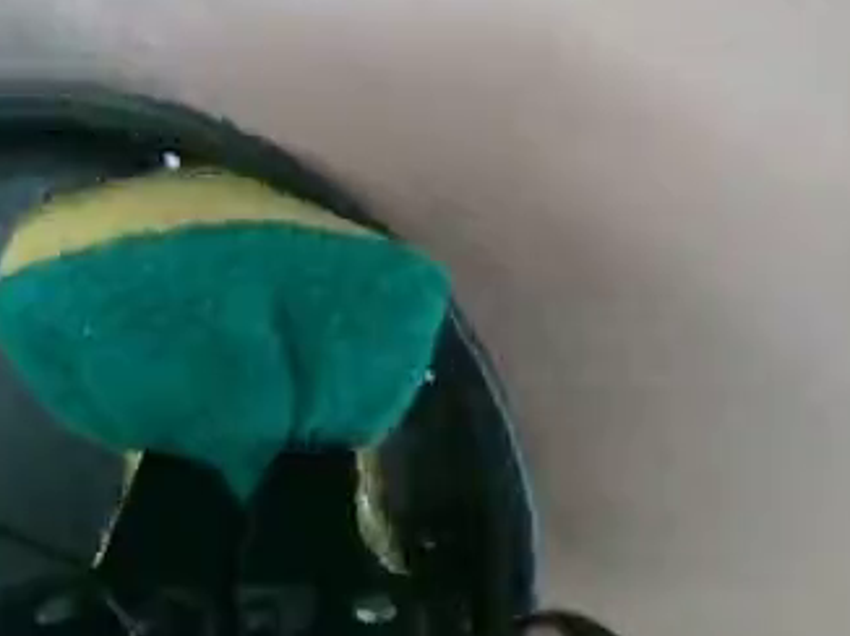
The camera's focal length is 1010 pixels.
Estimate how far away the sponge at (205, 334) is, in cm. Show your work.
Physical span ≈ 4.0 cm
Opposite edges: (159, 450), (264, 186)
Span in the image = √((264 − 159)² + (450 − 186)²) = 284 px
Distance from the camera = focal length × physical span / span in the image = 1010 × 4.0 / 284 = 14.2 cm
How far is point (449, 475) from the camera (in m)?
0.173
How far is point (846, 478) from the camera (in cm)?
18.3
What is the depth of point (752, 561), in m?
0.187
